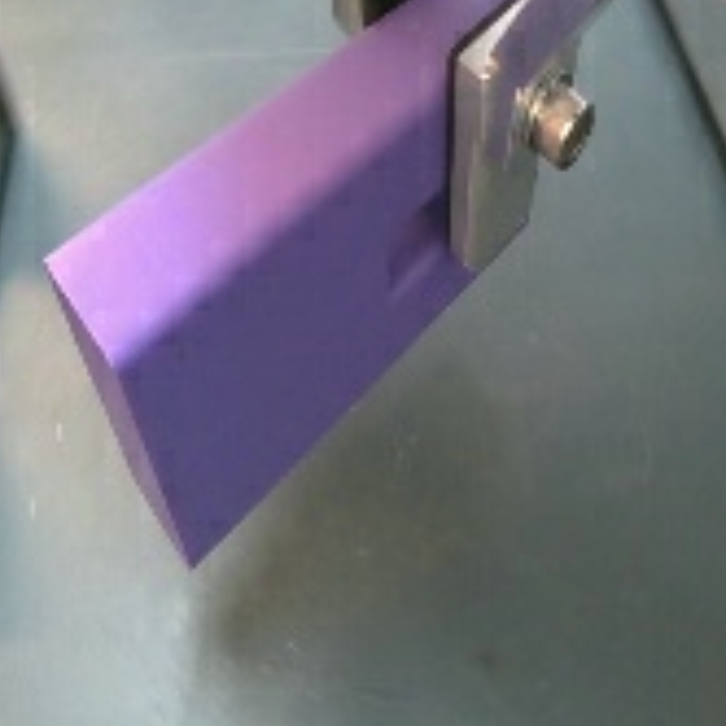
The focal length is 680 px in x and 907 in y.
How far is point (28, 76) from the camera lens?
0.806 ft

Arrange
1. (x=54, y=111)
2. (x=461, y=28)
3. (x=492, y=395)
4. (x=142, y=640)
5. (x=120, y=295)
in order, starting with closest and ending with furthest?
(x=120, y=295), (x=461, y=28), (x=142, y=640), (x=492, y=395), (x=54, y=111)

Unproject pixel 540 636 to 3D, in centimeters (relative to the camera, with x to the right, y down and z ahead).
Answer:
(4.5, 5.2, 17.2)

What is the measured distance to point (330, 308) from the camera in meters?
0.136

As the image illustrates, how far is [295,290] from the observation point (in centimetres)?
12.5

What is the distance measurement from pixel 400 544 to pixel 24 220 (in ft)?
0.460

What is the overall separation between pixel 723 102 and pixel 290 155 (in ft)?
0.642

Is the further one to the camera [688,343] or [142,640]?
[688,343]

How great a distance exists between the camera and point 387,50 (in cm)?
13.4

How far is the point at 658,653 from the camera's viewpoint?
171 millimetres

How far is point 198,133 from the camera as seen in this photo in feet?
0.780

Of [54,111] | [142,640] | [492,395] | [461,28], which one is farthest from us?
[54,111]

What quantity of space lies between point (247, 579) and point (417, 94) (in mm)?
100

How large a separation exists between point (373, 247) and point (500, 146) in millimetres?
30

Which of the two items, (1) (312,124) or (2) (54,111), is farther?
(2) (54,111)

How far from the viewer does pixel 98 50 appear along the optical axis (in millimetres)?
253

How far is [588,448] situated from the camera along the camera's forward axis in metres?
0.194

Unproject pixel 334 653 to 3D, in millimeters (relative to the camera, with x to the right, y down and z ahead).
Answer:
(-7, 53, 169)

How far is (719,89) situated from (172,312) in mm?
225

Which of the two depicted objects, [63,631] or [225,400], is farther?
[63,631]

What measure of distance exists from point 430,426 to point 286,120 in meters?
0.090

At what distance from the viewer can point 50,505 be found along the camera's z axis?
18.2 cm

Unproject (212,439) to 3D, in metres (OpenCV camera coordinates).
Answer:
(-0.028, 0.011, 0.130)
